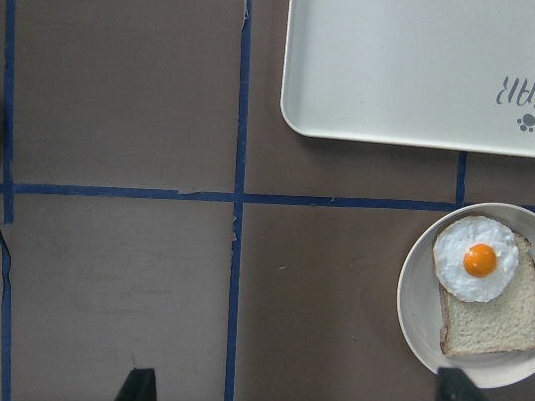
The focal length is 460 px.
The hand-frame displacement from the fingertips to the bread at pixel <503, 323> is 26 cm right, 9 cm down and 33 cm forward.
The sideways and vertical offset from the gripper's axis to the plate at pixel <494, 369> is 25 cm right and 15 cm down.
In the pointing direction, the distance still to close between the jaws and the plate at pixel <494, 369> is 33 cm.
